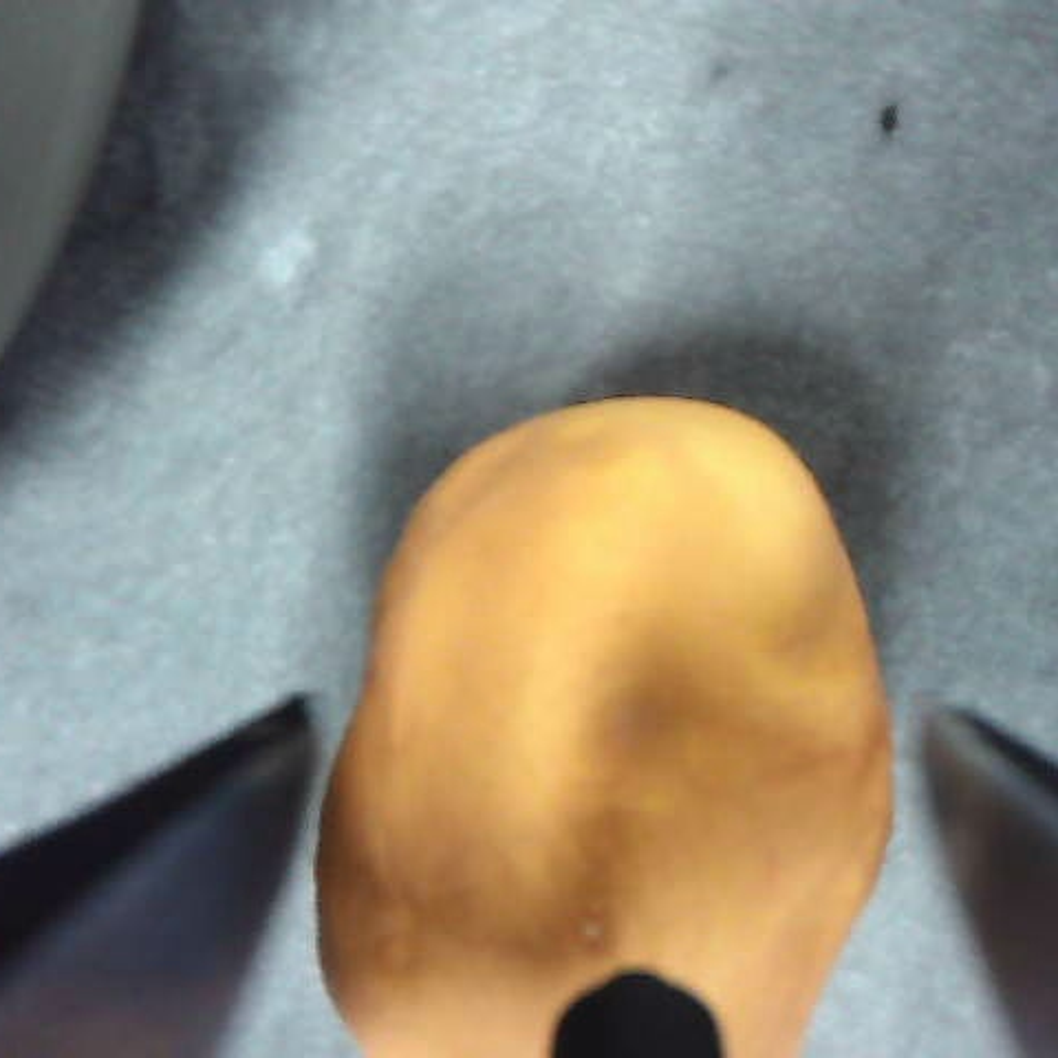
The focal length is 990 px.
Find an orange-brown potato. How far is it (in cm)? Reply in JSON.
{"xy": [616, 761], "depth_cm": 8.8}
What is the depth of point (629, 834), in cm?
8.6
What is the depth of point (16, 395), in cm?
15.0
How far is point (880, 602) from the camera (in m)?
0.145
